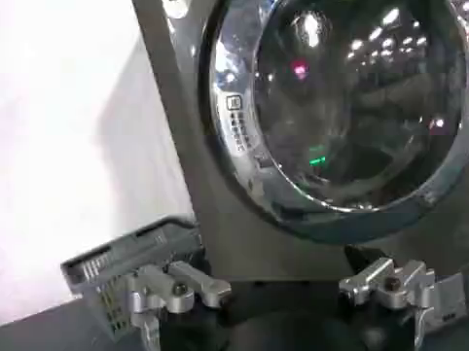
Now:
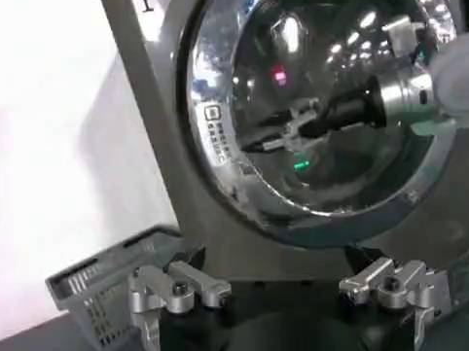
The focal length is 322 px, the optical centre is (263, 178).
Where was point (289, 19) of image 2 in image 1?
[310, 13]
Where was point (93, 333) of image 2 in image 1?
[106, 318]
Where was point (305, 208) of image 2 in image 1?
[323, 203]
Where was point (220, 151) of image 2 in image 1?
[240, 141]
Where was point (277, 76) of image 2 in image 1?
[297, 70]
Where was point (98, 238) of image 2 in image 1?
[113, 225]
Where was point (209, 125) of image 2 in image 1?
[230, 115]
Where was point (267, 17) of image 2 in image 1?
[289, 9]
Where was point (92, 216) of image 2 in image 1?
[107, 204]
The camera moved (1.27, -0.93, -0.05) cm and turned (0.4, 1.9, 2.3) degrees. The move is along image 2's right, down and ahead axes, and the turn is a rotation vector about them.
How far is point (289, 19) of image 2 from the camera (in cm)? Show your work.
Match in image 1: (310, 13)
Lens distortion: small
With the camera's turn undone = (310, 13) rotated by (-0.4, -1.9, -2.3) degrees = (292, 15)
Shift in y = 15 - 19 = -4 px, too small to triangulate
Depth by eye: about 57.8 cm
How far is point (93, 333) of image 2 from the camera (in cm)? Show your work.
Match in image 1: (106, 318)
Lens distortion: small
With the camera's turn undone = (106, 318) rotated by (-0.4, -1.9, -2.3) degrees = (98, 330)
Shift in x = 98 - 93 = 5 px, too small to triangulate
Depth by eye: about 99.7 cm
